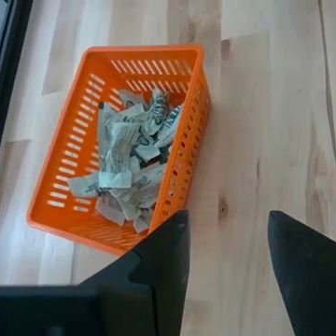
Give the straight-line distance between the basket located at column 69, row 140 and the tool tip. Tell me briefly.
Answer:
Around 19cm, I'd say.
